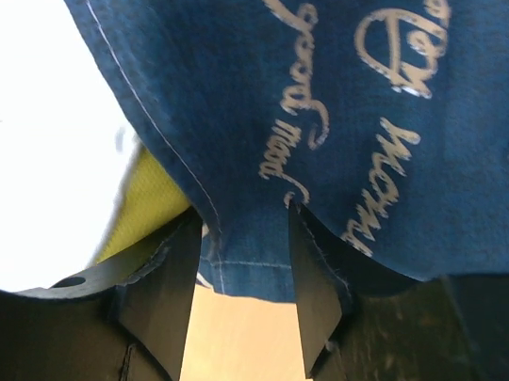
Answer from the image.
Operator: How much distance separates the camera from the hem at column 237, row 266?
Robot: about 0.168m
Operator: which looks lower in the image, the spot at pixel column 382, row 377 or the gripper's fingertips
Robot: the spot at pixel column 382, row 377
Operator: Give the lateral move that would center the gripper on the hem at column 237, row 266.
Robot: left: 0.004m
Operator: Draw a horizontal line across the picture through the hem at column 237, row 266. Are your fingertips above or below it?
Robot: above
